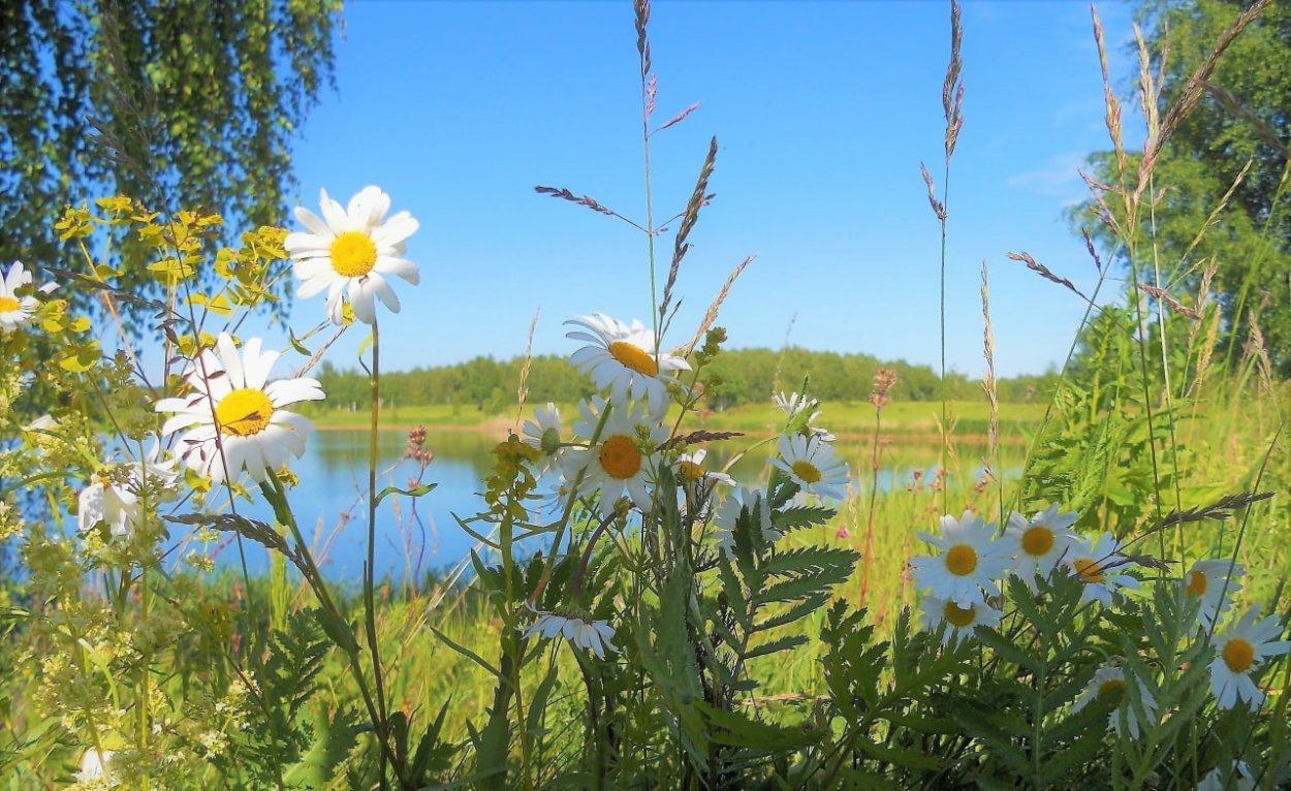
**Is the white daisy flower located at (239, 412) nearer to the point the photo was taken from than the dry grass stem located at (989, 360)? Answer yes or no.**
Yes

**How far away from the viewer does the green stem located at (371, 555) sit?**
About 38.8 cm

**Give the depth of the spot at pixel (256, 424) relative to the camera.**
About 39.3 cm

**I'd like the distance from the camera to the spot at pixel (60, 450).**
About 40.7 cm

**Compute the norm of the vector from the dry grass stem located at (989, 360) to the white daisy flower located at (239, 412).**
About 37.3 cm

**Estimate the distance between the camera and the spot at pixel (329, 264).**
About 40.0 cm

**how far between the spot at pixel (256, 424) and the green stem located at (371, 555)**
About 6.0 cm

